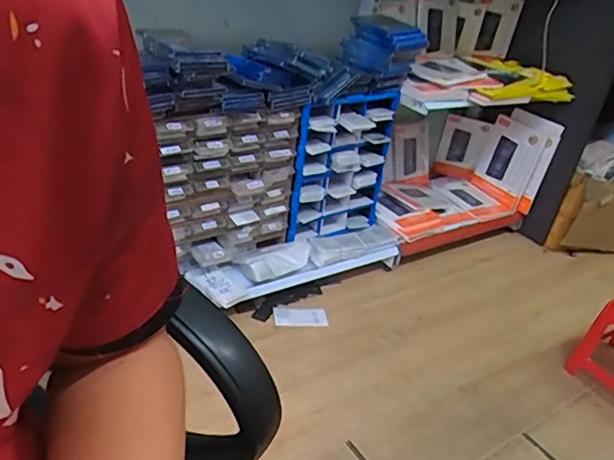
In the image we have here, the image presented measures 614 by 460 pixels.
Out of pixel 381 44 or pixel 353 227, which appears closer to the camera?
pixel 381 44

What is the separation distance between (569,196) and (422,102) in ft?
2.60

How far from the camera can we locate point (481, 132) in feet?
7.57

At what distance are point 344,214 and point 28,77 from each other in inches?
64.25

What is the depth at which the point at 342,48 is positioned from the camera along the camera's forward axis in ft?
5.65

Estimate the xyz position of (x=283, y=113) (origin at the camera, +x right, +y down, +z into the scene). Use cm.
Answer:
(-6.2, -31.2, 147.3)

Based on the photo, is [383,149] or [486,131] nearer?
[383,149]

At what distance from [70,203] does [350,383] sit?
4.053 feet

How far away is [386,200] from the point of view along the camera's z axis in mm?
1939

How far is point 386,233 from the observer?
1817 millimetres

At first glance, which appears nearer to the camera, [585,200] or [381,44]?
[381,44]

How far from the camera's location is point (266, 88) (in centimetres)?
139.5

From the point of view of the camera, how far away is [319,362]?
143.8cm

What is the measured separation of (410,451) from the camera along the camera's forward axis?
1226 mm

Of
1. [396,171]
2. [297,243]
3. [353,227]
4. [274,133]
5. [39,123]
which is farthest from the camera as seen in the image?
[396,171]

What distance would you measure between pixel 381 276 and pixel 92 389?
5.259 feet

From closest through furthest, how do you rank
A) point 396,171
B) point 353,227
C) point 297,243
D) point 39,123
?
point 39,123
point 297,243
point 353,227
point 396,171

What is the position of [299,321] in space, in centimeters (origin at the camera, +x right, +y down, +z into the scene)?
(-2.2, 26.4, 158.3)

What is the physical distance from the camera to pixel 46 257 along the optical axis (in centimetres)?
24.1

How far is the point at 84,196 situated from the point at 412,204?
175.1cm

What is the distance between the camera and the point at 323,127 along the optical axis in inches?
61.65

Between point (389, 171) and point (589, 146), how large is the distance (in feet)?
2.34

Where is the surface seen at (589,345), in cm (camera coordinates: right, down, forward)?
(73.5, 30.1, 143.1)
